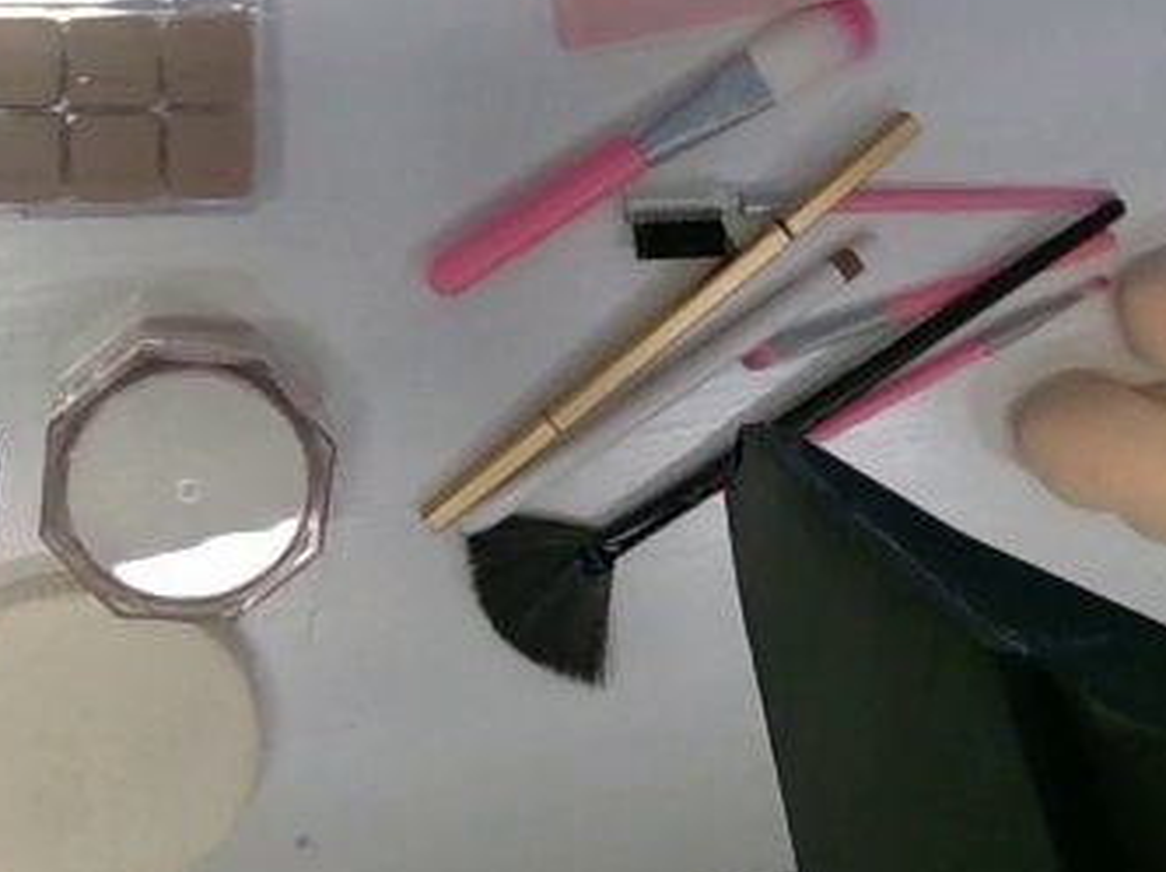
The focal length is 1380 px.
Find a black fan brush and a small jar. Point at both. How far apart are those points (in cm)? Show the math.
Black fan brush: pixel (533, 569), depth ≈ 35.0 cm
Small jar: pixel (190, 453), depth ≈ 30.2 cm
Gap across the image ≈ 8.7 cm
Depth gap = 35.0 - 30.2 = 4.8 cm
Distance = √(gap across the image² + depth gap²) = √(8.7² + 4.8²) = 9.9 cm
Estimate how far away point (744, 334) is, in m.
0.347
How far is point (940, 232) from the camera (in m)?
0.351
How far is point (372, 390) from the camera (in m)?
0.335
